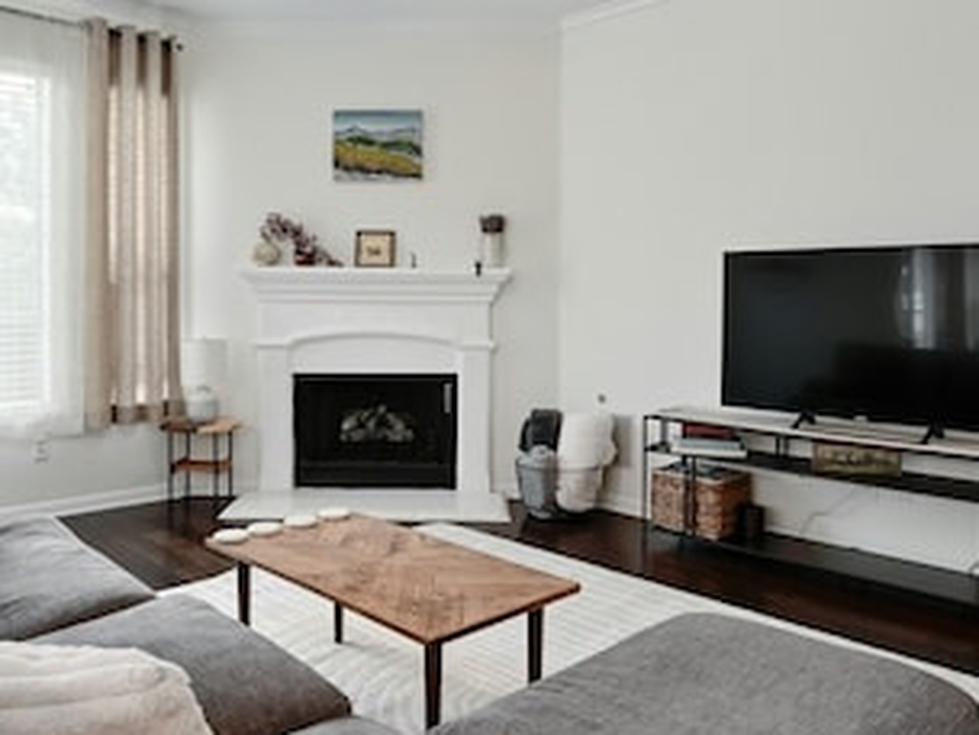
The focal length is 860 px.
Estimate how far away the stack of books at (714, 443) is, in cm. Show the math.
Opposite edges: (671, 441), (748, 451)
Real size ≈ 35.8 cm
Size in pixels = √((748 - 671)² + (451 - 441)²) = 78 px
Distance = focal length × real size / size in pixels = 860 × 35.8 / 78 = 394.7 cm
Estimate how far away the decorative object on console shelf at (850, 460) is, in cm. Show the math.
Opposite edges: (810, 457), (901, 464)
Real size ≈ 37.8 cm
Size in pixels = √((901 - 810)² + (464 - 457)²) = 91 px
Distance = focal length × real size / size in pixels = 860 × 37.8 / 91 = 357.2 cm
